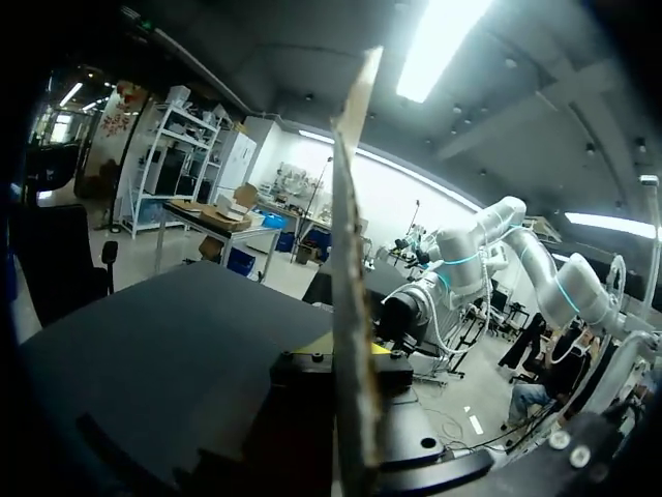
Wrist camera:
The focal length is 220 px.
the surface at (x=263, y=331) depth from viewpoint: 50 cm
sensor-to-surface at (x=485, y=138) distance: 220 cm
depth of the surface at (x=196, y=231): 301 cm
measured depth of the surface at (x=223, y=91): 256 cm
